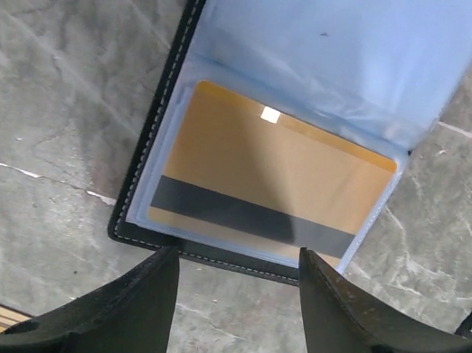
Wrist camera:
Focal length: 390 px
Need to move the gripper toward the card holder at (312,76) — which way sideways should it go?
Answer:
right
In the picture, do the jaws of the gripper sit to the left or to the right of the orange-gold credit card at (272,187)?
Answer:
left
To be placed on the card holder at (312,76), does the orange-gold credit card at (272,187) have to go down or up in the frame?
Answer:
up
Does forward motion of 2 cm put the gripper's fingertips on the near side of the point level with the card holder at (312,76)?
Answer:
yes
